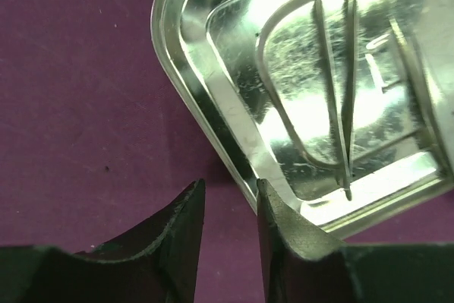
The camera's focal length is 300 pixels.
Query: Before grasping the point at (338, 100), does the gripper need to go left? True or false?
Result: false
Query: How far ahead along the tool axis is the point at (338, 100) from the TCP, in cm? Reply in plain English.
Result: Around 3.3 cm forward.
